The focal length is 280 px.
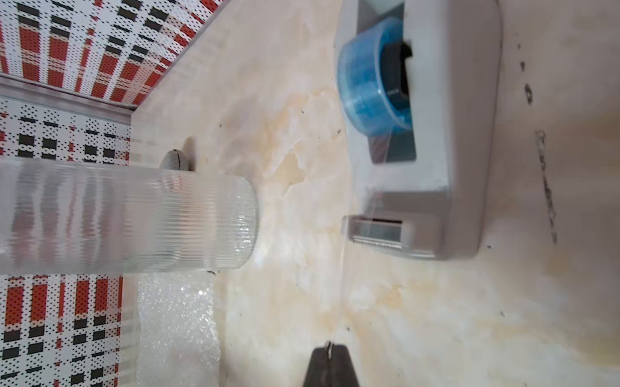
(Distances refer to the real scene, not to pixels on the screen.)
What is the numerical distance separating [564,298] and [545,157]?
5.1cm

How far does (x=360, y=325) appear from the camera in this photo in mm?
165

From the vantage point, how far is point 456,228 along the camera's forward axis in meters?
0.107

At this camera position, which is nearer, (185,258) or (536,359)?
(536,359)

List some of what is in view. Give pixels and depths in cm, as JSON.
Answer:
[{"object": "blue roll", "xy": [371, 79], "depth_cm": 10.6}]

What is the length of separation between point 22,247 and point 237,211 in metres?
0.133

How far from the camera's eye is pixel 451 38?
9.9 centimetres

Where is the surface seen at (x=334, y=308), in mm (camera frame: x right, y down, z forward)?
(17, 70, 182)

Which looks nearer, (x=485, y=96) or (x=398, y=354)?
(x=485, y=96)

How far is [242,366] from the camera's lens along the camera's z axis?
0.255 m

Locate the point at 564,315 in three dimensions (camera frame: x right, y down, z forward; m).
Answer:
(0.095, 0.043, 0.098)

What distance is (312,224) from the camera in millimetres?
205

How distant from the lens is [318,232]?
0.658 feet

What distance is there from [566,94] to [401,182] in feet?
0.225

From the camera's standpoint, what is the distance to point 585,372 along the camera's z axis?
0.301ft

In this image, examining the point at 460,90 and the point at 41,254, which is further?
the point at 41,254

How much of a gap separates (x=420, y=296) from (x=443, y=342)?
0.071 feet

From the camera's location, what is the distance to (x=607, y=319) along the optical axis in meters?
0.090
